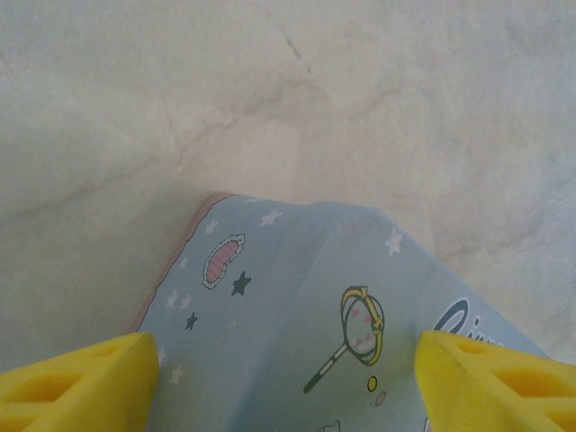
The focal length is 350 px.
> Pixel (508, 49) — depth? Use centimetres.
24.1 centimetres
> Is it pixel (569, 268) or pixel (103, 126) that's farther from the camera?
Pixel (569, 268)
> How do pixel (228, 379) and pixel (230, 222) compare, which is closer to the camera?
Pixel (228, 379)
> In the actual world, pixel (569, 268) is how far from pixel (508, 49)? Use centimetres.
24.6 centimetres
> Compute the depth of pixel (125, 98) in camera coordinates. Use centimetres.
11.5 centimetres
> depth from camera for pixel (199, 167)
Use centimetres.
13.2 centimetres
